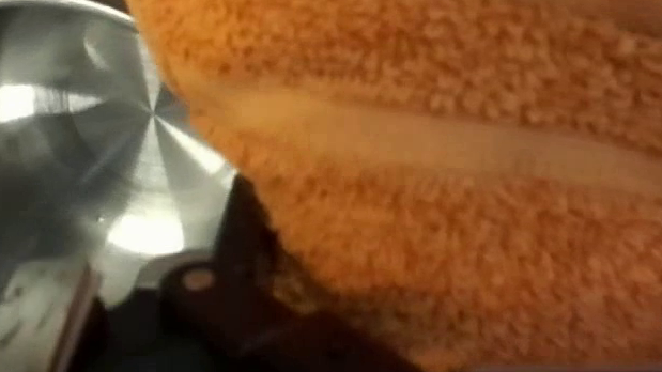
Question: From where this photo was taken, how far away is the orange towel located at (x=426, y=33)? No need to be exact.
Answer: Roughly 5 in.

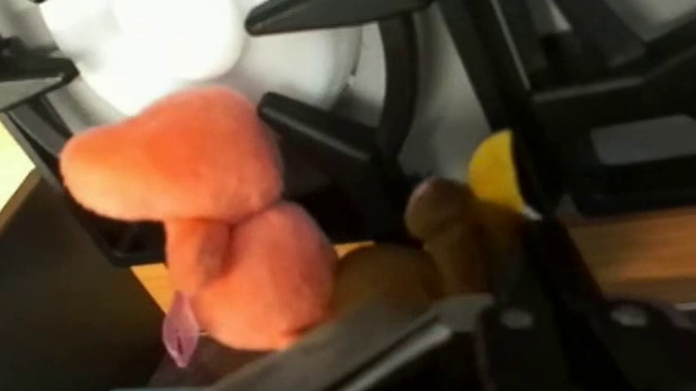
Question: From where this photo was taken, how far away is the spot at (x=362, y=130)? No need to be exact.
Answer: Roughly 8 in.

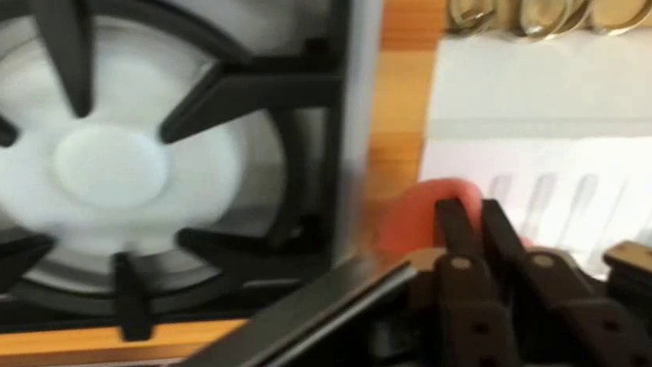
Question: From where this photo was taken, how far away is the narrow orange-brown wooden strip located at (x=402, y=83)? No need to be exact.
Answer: Roughly 7 in.

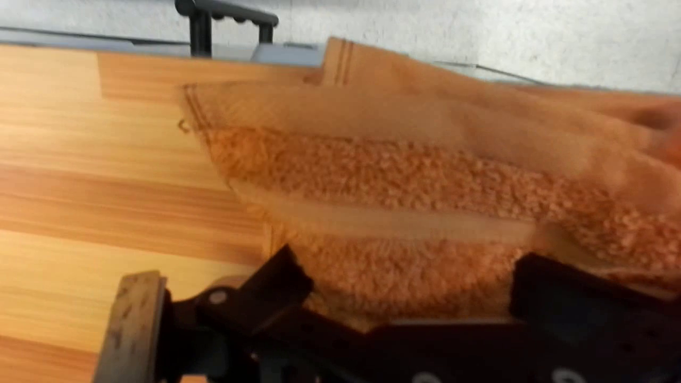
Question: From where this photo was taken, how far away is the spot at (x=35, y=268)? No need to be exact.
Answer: Roughly 7 in.

